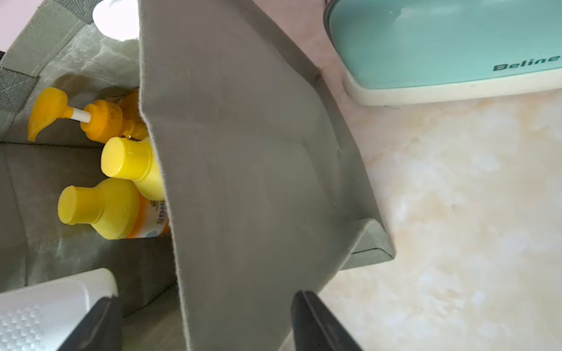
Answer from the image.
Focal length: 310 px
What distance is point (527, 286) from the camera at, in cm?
Maybe 31.8 centimetres.

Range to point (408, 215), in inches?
About 13.9 inches.

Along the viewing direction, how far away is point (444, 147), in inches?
It's about 13.6 inches away.

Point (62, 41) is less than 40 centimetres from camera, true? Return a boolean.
True

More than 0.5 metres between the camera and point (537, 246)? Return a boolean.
False

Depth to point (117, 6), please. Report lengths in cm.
About 14.6 centimetres from the camera.

